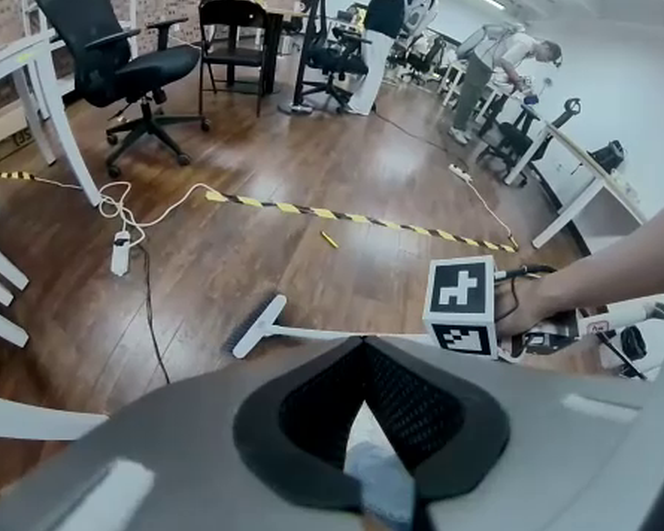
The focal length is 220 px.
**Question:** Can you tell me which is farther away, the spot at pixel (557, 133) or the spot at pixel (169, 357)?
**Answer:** the spot at pixel (557, 133)

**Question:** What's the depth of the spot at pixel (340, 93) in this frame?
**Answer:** 71.2 in

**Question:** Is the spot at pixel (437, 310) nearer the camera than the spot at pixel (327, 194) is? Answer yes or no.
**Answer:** yes

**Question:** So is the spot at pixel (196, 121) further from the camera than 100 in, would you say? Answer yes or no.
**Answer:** no

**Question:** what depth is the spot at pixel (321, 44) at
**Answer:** 49.4 in

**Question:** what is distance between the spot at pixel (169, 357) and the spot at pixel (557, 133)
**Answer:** 110.1 in

